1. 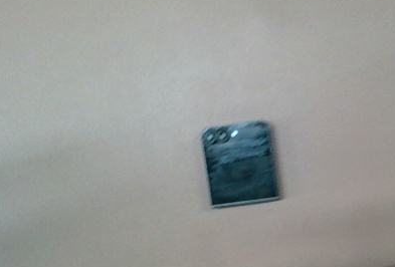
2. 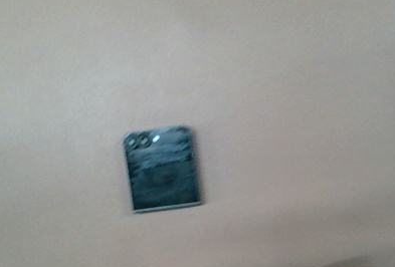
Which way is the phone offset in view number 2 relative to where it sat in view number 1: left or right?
left
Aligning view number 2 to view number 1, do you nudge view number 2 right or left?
right
